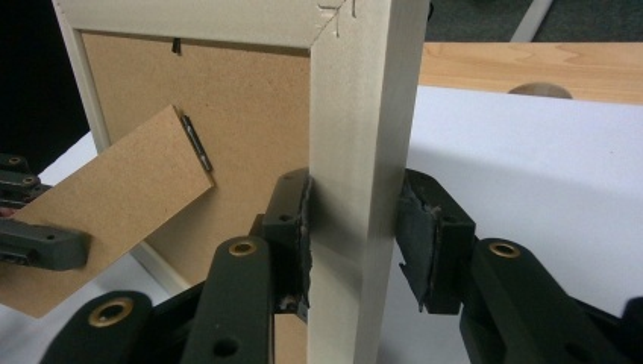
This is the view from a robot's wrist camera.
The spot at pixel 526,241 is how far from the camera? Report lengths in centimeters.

19.3cm

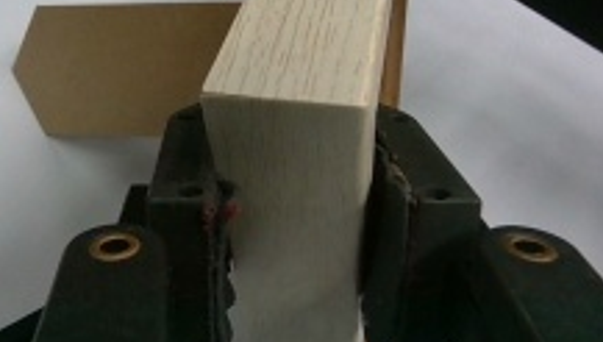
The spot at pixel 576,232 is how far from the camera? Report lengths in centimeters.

36.9cm

